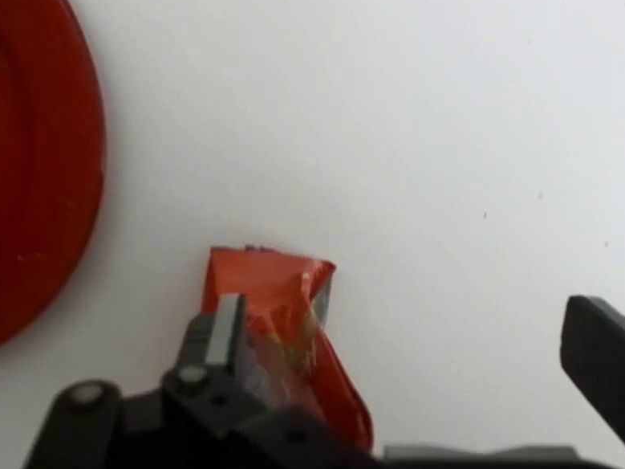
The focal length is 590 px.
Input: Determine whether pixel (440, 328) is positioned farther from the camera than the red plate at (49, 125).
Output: Yes
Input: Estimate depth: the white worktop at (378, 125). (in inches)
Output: About 12.3 in
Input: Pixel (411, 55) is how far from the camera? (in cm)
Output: About 30.5 cm
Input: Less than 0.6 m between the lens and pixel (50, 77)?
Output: Yes
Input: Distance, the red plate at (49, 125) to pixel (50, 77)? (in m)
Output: About 0.023 m
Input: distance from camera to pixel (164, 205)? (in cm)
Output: About 30.9 cm
